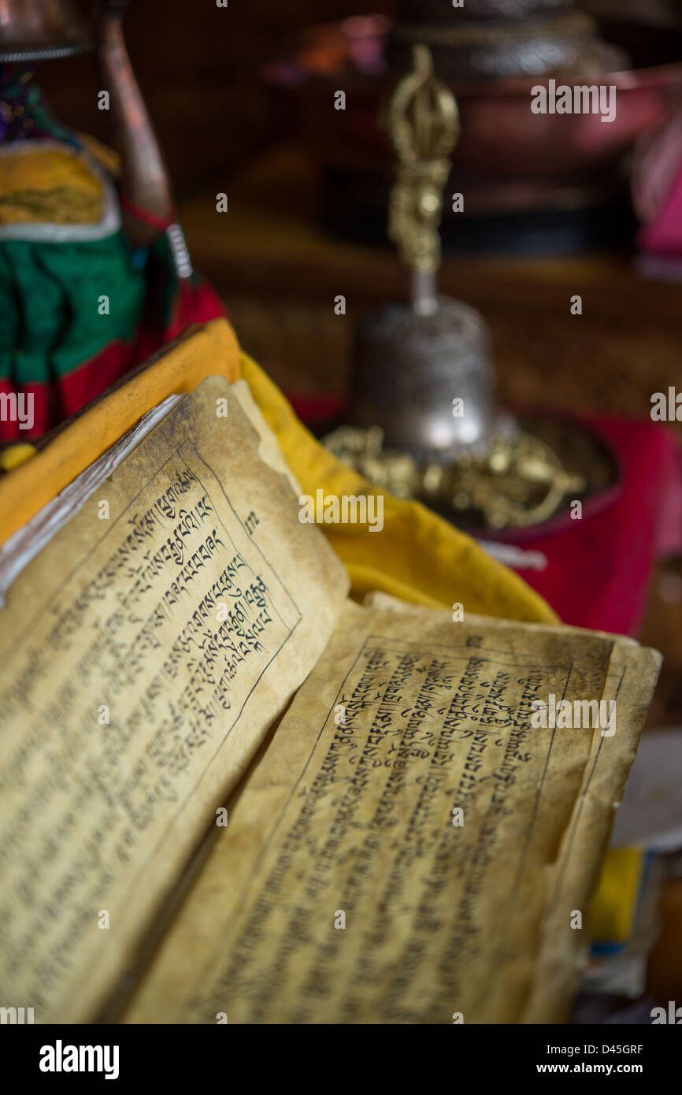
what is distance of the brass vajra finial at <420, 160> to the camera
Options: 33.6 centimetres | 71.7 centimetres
71.7 centimetres
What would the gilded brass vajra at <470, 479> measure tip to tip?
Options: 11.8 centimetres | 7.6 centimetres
11.8 centimetres
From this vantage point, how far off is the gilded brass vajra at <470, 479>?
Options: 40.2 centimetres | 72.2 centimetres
72.2 centimetres
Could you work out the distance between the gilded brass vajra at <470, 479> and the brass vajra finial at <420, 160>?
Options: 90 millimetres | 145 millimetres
145 millimetres
